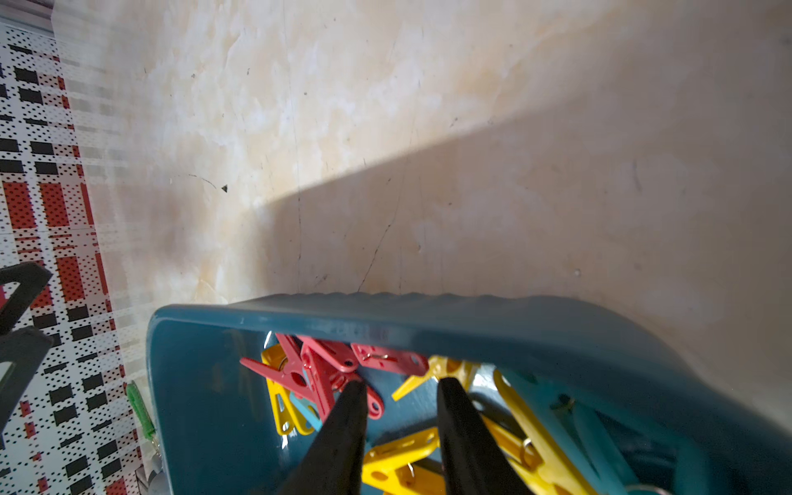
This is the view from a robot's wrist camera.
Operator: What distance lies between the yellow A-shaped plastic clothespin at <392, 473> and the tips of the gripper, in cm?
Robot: About 6.5 cm
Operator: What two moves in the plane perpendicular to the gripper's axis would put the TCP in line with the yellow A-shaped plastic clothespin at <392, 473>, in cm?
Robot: Left by 0.3 cm, then down by 6.4 cm
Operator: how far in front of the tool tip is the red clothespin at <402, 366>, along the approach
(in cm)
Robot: About 2.4 cm
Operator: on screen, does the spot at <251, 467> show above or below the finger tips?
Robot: Below
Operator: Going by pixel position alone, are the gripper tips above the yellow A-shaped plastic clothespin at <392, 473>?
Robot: Yes
